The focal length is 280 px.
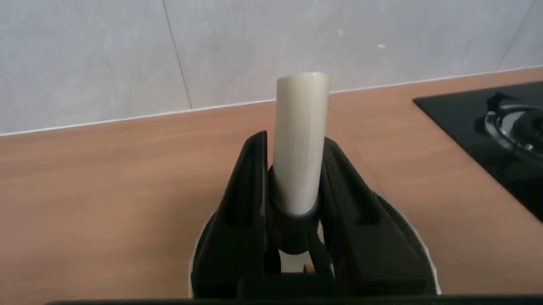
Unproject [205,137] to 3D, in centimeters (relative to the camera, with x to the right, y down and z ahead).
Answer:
(-12.9, -3.8, 54.9)

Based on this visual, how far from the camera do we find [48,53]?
512mm

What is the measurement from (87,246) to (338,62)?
59.8 centimetres

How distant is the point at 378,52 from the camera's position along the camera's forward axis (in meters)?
0.64

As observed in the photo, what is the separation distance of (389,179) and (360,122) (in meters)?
0.17

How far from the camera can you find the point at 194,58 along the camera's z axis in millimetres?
572

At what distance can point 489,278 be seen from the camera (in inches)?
13.67

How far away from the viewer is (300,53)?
607mm

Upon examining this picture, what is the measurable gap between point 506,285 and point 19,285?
1.985 feet

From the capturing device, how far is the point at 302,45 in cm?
59.3

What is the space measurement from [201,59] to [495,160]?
1.976ft

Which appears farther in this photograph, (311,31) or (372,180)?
(311,31)

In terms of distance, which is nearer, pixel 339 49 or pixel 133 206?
pixel 133 206

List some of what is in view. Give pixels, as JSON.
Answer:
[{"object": "cream-handled utensil", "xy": [299, 127]}, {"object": "holder", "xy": [399, 246]}]

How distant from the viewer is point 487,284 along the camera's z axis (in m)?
0.34

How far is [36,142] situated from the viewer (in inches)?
21.11

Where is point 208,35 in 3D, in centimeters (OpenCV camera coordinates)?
(-12.3, -24.0, 54.2)

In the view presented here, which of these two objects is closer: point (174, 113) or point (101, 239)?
point (101, 239)
